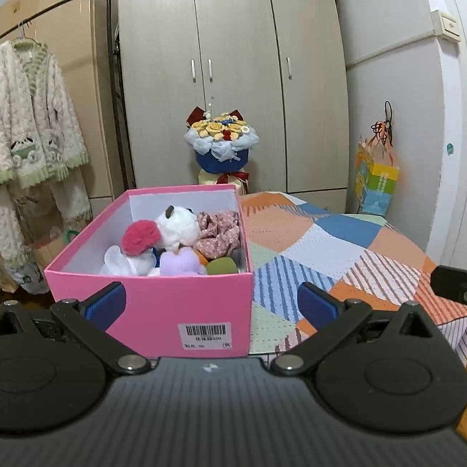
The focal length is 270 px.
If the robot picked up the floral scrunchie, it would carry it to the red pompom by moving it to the left in the frame.
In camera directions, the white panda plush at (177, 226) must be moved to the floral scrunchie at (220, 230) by 2.5 in right, 0.2 in down and 0.3 in forward.
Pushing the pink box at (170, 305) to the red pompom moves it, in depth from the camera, farther
